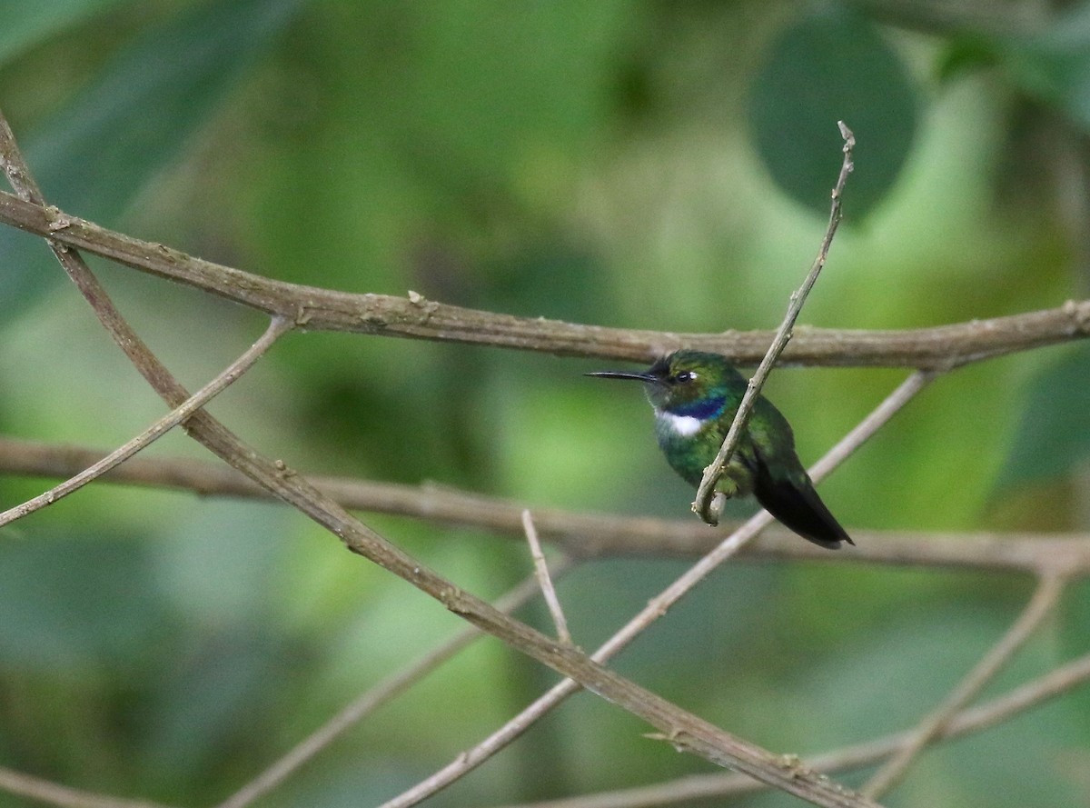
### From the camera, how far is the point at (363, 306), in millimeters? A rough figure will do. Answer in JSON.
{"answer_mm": 485}

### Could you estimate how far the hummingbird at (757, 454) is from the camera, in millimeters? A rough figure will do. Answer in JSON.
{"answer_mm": 456}

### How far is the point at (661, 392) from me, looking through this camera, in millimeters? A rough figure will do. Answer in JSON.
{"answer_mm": 476}

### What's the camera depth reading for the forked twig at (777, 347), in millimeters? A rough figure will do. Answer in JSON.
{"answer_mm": 406}

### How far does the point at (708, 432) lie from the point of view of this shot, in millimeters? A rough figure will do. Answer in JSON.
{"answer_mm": 465}

